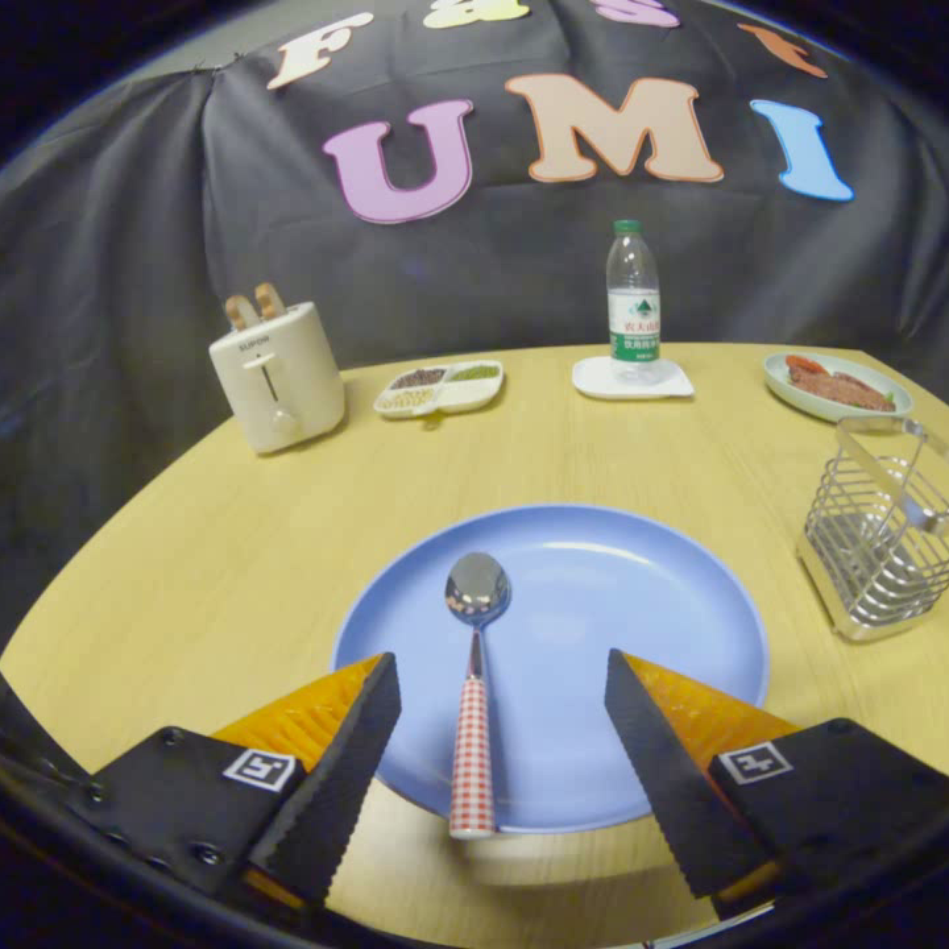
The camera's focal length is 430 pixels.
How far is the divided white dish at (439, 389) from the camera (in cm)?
55.3
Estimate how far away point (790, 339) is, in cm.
66.3
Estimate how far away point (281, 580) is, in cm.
28.0
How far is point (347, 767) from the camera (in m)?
0.08
